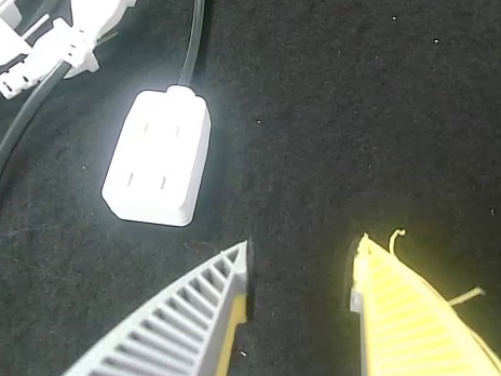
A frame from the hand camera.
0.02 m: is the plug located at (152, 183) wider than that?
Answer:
Yes.
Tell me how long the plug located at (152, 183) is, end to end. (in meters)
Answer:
0.056 m.
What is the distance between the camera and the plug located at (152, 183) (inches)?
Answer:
6.8 in.
